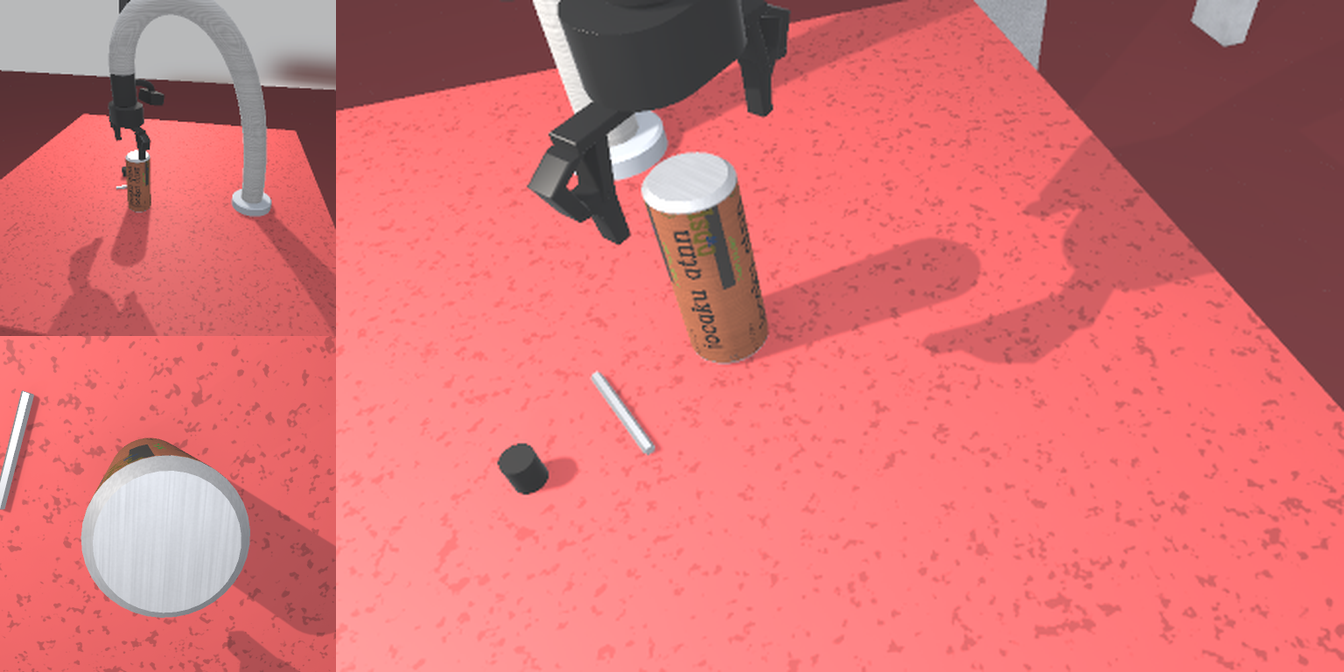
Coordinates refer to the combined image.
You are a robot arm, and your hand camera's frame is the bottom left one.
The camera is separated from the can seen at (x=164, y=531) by 10.9cm.
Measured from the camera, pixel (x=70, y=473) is 23.4cm away.
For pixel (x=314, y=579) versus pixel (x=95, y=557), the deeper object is pixel (x=314, y=579).
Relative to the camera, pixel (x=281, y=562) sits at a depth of 26.2cm.
